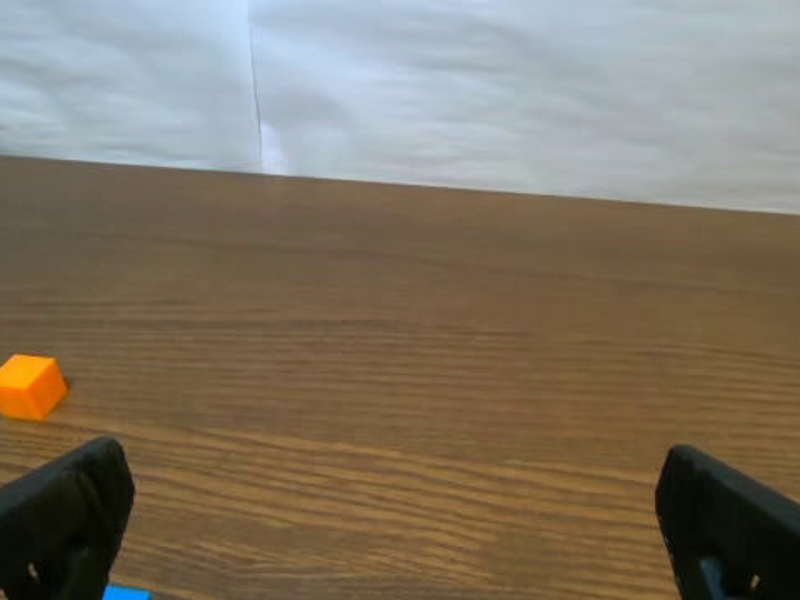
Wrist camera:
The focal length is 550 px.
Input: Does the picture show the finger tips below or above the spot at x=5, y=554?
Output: The finger tips appear above the spot at x=5, y=554 in the picture.
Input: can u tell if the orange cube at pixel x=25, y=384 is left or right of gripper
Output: Confirmed: left.
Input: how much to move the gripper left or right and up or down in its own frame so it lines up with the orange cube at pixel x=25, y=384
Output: Shift 214 millimetres left and 113 millimetres down.
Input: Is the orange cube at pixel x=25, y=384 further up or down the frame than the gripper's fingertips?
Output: In the frame, the orange cube at pixel x=25, y=384 appears further up.
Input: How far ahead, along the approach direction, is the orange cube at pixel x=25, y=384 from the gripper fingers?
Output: 175 millimetres in the pointing direction.
